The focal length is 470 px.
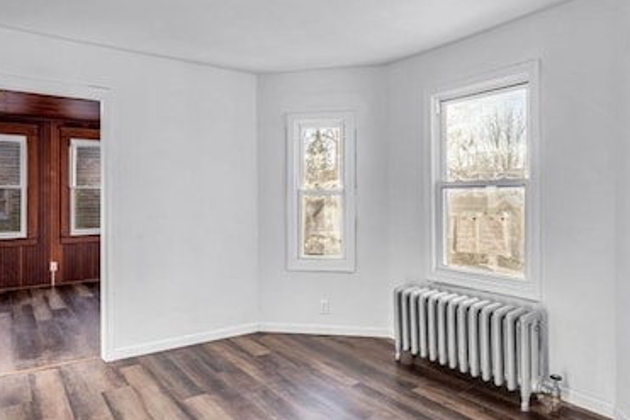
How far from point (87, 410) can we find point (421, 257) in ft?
9.22

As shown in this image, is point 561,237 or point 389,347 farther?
point 389,347

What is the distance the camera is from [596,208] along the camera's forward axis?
9.66ft

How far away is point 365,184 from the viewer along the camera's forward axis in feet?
14.9

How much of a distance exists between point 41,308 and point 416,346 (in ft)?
15.3

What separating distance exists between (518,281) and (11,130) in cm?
704

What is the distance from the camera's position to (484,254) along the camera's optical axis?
3.72m

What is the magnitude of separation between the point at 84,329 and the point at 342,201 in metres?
3.04

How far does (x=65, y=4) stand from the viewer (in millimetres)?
2953

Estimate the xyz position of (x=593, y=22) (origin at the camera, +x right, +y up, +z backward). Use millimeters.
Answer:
(1727, 1165, -2885)

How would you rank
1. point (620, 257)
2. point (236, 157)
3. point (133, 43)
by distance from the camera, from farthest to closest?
point (236, 157) > point (133, 43) > point (620, 257)

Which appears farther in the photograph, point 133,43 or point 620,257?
point 133,43

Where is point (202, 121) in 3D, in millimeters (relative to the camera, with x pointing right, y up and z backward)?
(-1074, 850, -4397)

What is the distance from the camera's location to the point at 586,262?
3.02 m

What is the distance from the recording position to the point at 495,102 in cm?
362

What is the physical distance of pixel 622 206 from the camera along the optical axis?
2786 millimetres

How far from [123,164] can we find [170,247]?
2.81 feet

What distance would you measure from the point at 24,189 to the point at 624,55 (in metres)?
7.45

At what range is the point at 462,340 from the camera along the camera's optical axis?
3.39 metres

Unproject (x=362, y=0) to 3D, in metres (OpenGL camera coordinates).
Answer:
(0.30, 1.35, -2.96)

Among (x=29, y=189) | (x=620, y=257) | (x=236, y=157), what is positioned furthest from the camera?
(x=29, y=189)

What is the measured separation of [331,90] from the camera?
180 inches

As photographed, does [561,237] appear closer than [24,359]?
Yes
